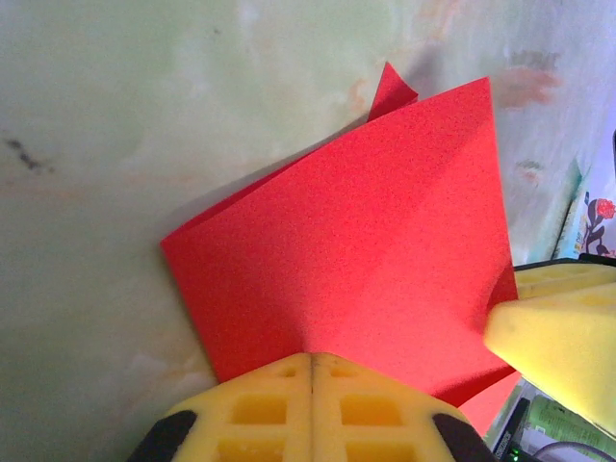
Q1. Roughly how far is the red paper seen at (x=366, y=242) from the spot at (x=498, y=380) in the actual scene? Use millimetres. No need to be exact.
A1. 95 millimetres

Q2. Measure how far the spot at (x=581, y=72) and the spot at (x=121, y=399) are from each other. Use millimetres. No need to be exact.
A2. 367 millimetres

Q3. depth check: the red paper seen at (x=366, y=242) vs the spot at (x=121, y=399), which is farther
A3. The red paper seen at (x=366, y=242)

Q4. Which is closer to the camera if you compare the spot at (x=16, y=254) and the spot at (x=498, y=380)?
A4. The spot at (x=16, y=254)

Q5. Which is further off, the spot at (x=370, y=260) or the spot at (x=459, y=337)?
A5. The spot at (x=459, y=337)

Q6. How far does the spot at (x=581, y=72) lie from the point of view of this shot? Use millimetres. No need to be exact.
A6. 291 millimetres

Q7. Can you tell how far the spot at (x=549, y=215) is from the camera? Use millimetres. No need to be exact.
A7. 325 millimetres

